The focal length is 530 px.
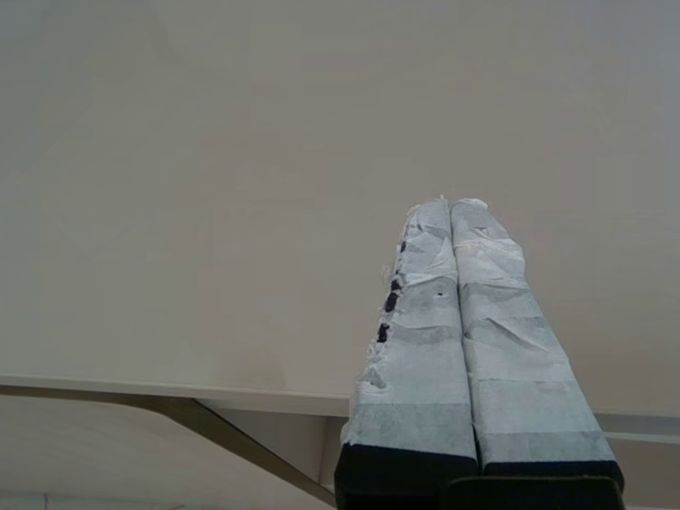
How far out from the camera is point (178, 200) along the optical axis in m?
0.28

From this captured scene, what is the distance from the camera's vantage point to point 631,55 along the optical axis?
29.3 centimetres

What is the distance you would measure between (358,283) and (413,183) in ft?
0.20

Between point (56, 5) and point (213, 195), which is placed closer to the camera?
point (213, 195)

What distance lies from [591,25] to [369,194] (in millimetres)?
187

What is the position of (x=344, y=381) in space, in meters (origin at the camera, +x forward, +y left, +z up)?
(0.221, -0.003, -0.052)

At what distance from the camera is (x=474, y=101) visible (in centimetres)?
29.1

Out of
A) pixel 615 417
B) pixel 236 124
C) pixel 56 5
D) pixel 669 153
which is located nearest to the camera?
pixel 615 417

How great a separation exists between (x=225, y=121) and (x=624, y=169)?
8.62 inches

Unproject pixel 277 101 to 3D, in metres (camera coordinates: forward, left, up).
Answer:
(0.311, 0.035, 0.089)

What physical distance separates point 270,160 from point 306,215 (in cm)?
4.3

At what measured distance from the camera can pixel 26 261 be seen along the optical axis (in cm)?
27.5

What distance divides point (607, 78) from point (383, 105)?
0.432ft

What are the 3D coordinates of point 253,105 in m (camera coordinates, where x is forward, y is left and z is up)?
(0.311, 0.049, 0.087)

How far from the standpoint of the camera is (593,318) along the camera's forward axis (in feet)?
0.72

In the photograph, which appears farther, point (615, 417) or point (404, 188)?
point (404, 188)

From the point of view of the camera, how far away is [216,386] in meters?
0.23

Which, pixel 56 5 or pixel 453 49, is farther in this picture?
pixel 56 5

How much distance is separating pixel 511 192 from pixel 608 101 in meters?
0.09

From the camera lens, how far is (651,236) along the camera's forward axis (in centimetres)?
23.4

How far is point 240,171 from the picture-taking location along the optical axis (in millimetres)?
287

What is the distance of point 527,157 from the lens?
0.875 ft

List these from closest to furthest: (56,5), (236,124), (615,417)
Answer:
1. (615,417)
2. (236,124)
3. (56,5)
